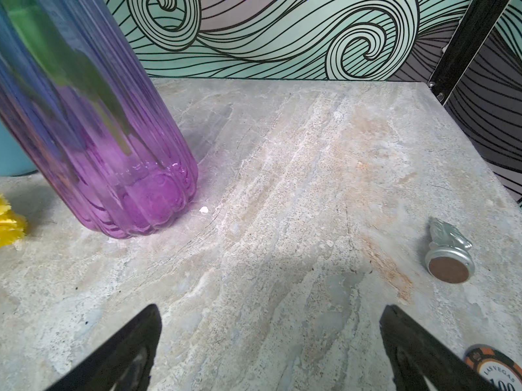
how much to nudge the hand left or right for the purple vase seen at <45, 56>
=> 10.9cm to the left
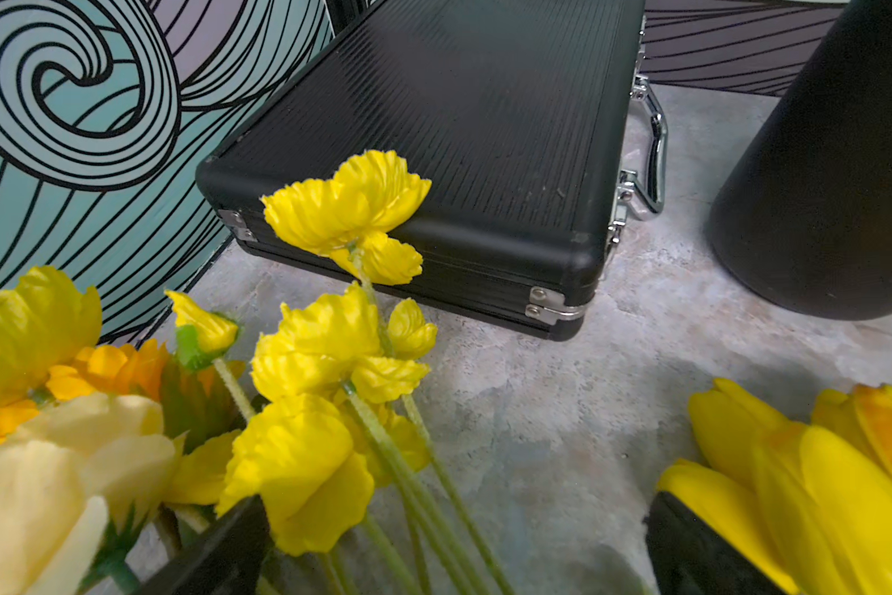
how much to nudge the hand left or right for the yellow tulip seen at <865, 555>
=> 10.7cm to the right
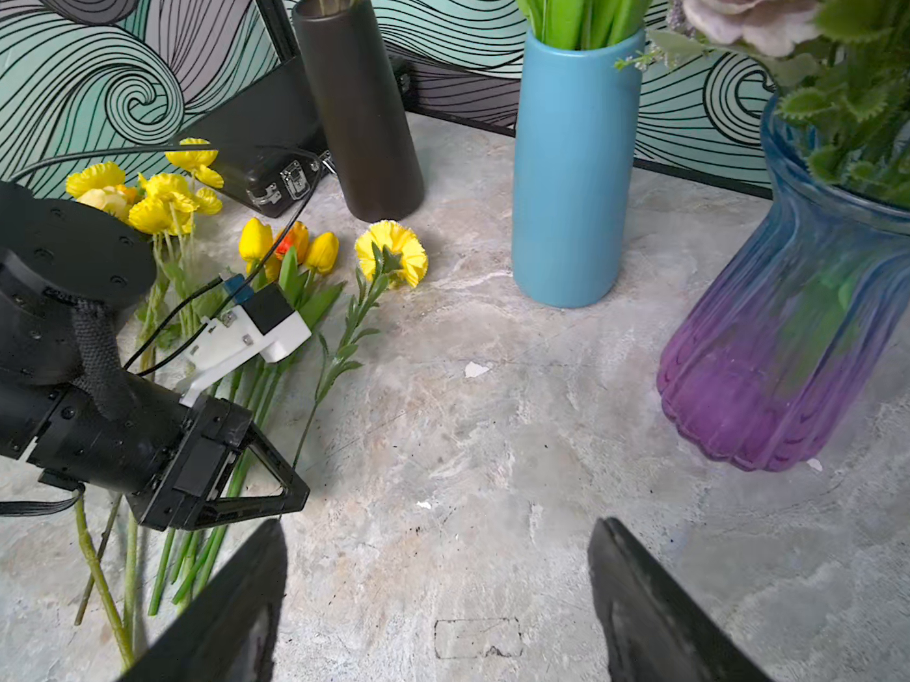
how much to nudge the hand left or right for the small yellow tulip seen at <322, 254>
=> 12.1cm to the left
